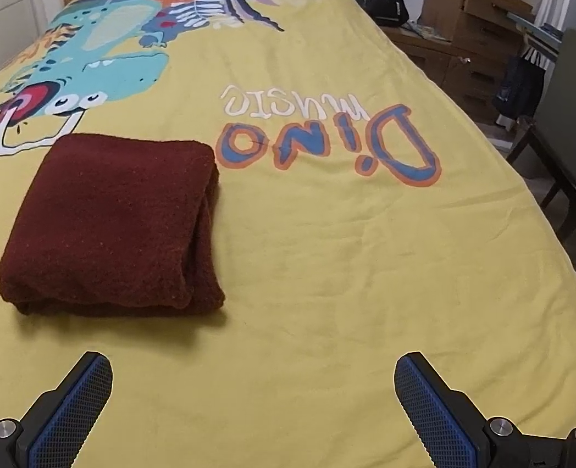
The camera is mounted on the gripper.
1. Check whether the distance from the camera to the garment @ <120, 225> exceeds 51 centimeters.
no
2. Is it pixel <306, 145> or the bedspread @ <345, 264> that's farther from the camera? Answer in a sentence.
That would be pixel <306, 145>.
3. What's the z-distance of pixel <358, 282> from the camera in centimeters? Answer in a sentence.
Its depth is about 35.8 centimeters.
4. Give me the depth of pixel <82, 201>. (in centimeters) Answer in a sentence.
That's 30.5 centimeters.
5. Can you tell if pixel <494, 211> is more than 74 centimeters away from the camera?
no
